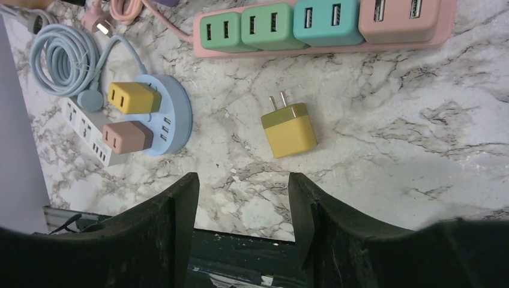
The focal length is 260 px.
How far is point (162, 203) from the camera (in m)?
0.096
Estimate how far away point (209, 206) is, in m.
0.353
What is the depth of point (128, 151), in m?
0.321
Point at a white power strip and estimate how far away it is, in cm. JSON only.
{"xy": [87, 122], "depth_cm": 42.6}
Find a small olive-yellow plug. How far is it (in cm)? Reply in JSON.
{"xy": [287, 122], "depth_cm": 24.0}
